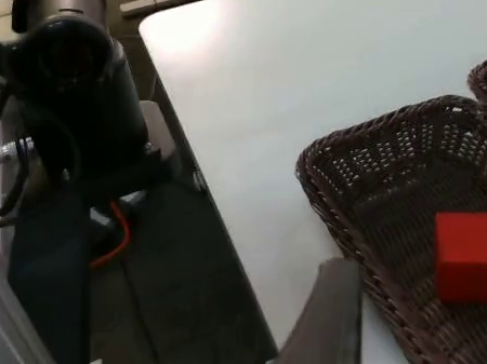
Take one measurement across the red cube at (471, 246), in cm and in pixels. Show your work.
Physical size ≈ 6.8 cm
Opposite edges: (471, 213), (471, 301)
Size in pixels = 301 − 213 = 88 px
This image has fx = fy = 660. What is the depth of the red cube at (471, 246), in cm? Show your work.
Depth = focal length × physical size / size in pixels = 660 × 6.8 / 88 = 51.0 cm
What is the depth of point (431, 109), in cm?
63.4
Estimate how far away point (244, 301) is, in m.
1.46
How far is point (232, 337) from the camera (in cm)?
139.1
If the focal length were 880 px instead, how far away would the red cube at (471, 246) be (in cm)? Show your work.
Depth = focal length × physical size / size in pixels = 880 × 6.8 / 88 = 68.0 cm
